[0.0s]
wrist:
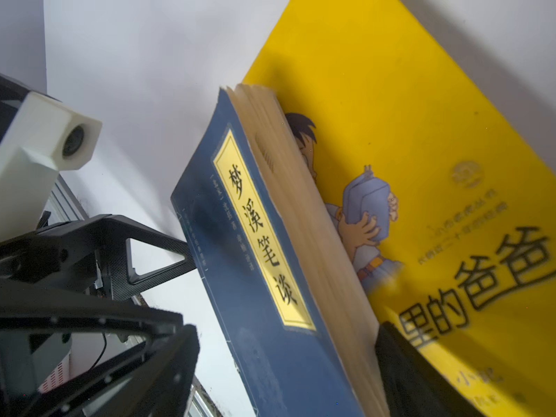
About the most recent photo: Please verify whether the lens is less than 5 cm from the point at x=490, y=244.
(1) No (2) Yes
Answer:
1
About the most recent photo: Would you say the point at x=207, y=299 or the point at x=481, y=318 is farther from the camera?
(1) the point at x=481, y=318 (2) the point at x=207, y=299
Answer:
2
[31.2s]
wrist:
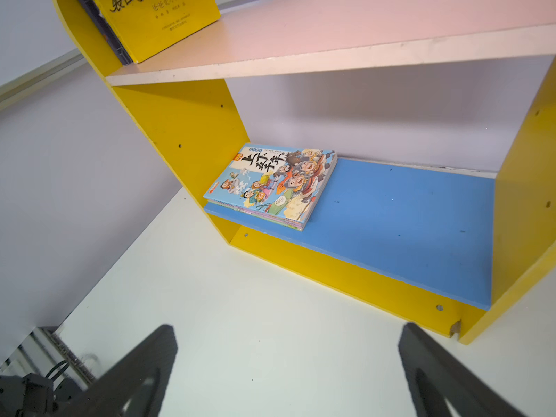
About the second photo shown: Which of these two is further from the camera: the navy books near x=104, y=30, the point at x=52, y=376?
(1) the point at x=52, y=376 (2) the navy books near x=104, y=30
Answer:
1
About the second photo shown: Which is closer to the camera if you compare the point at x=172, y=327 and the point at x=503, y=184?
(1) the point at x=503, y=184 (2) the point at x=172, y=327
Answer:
2
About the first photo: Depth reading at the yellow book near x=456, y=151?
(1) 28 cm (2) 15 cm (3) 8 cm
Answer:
3
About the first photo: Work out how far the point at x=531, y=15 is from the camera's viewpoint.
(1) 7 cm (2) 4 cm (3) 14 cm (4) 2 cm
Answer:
1
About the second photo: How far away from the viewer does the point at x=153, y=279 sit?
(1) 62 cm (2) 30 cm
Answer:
1
